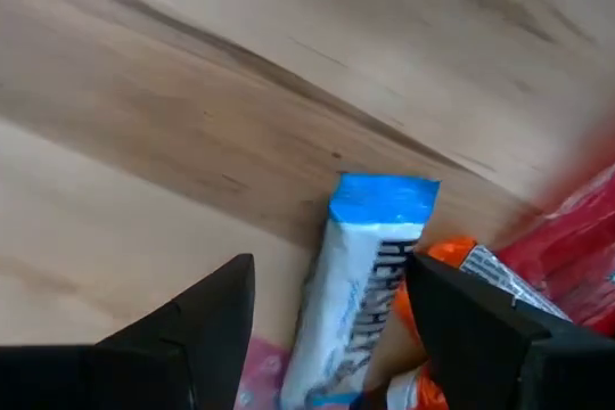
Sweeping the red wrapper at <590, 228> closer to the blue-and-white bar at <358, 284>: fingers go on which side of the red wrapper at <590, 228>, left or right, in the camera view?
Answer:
right
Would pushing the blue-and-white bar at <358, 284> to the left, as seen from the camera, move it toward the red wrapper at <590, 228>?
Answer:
no
